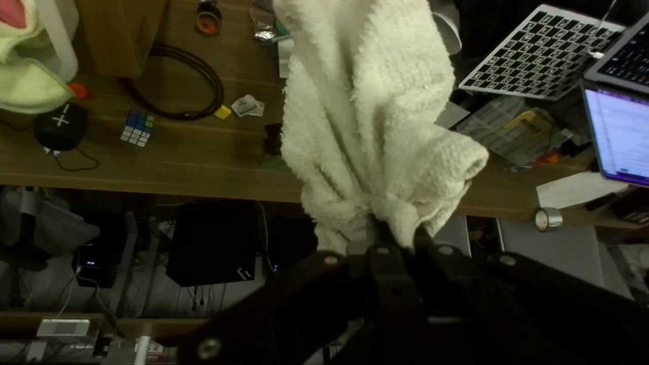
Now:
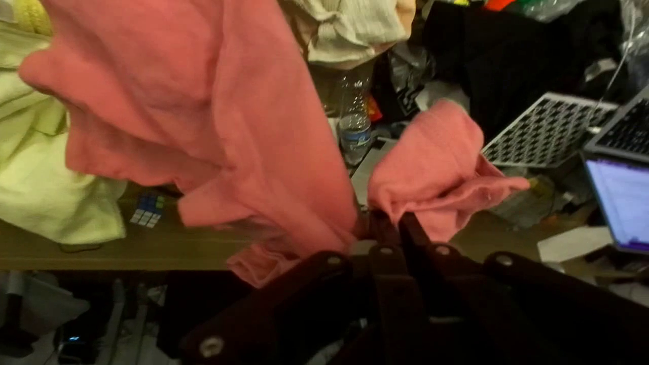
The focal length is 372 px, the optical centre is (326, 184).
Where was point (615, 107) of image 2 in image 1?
[621, 29]
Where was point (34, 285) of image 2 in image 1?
[46, 208]
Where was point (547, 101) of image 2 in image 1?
[543, 15]
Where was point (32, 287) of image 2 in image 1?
[44, 209]
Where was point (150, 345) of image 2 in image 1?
[162, 275]
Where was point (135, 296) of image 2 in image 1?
[147, 229]
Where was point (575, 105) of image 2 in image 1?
[575, 23]
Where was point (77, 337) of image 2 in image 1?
[93, 262]
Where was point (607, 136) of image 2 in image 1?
[611, 63]
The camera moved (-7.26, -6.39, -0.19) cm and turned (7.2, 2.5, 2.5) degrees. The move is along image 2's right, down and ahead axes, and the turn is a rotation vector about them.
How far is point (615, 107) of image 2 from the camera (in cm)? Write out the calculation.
Same point in image 1: (621, 29)
Lens distortion: small
Without the rotation = (621, 29) rotated by (-7.2, -2.5, -2.5) degrees = (578, 74)
Shift in x = 578 - 615 = -37 px
Pixels from centre = 578 - 326 = 252 px
Depth = (focal length * move right - pixels from centre * move ahead) / shift = (372 * (-7.26) - 252 * (-0.19)) / (-37) = (-2700.72 - (-47.88)) / (-37) = -2652.84 / (-37) = 71.7 cm
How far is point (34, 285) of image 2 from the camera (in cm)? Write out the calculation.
Same point in image 1: (46, 208)
Lens distortion: small
Without the rotation = (46, 208) rotated by (-7.2, -2.5, -2.5) degrees = (16, 271)
Shift in x = 16 - 34 = -18 px
Pixels from centre = 16 - 326 = -310 px
Depth = (focal length * move right - pixels from centre * move ahead) / shift = (372 * (-7.26) - (-310) * (-0.19)) / (-18) = (-2700.72 - 58.9) / (-18) = -2759.62 / (-18) = 153.3 cm
